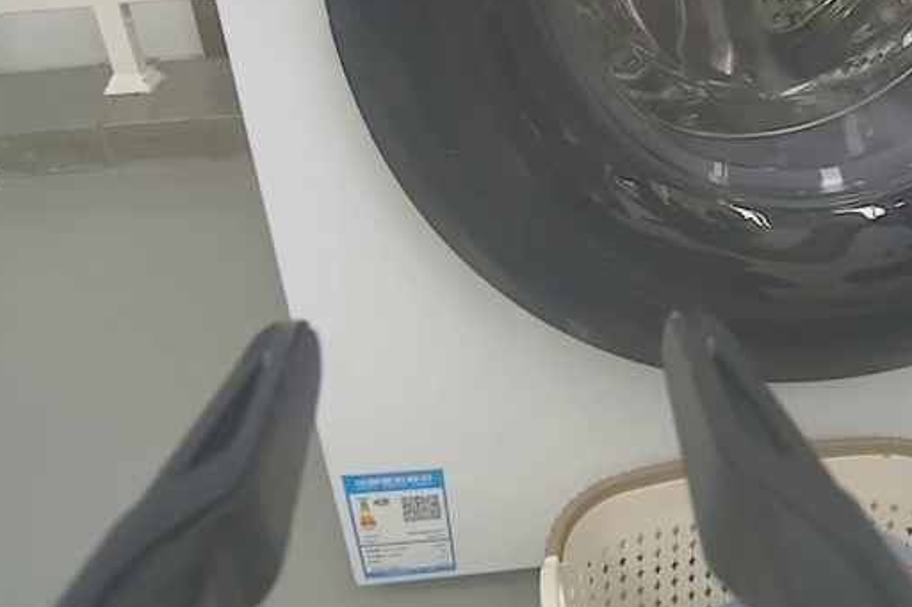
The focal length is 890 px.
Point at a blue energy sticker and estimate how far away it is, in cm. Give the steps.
Pixel: (401, 522)
Opposite edges: (353, 529), (448, 517)
Size in pixels = sqrt((448 - 353)^2 + (529 - 517)^2) = 96 px
Real size: about 6.4 cm
Distance from the camera = focal length * real size / size in pixels = 890 * 6.4 / 96 = 59.3 cm
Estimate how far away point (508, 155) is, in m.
0.431
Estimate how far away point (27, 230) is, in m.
1.111
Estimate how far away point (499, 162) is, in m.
0.429
